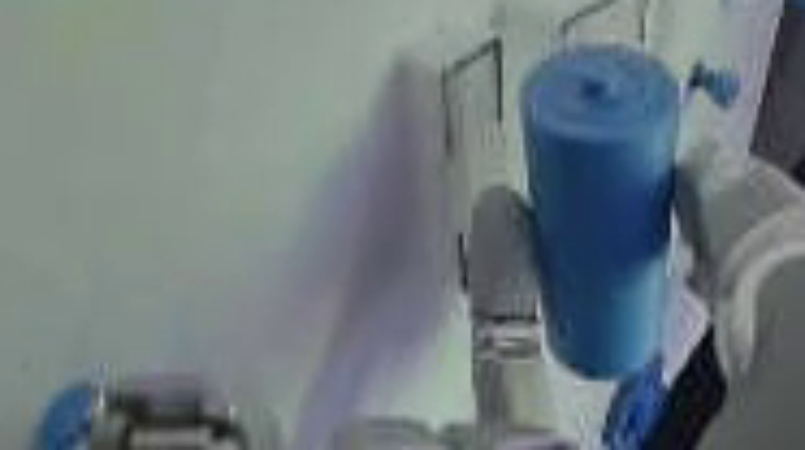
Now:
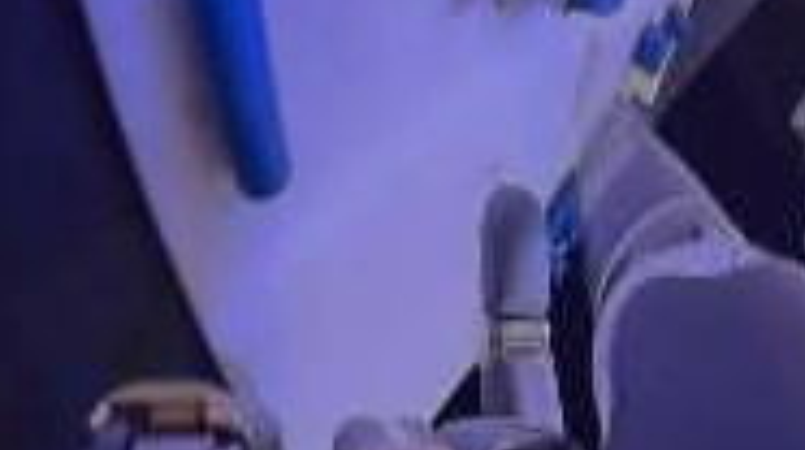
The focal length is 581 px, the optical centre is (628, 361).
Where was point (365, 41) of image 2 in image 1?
[313, 384]
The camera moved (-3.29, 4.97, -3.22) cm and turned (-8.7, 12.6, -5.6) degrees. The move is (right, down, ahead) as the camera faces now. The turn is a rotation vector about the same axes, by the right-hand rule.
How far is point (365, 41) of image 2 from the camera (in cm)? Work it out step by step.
Same point in image 1: (313, 384)
Lens distortion: too large to triangulate
Depth by eye ≈ 14.6 cm
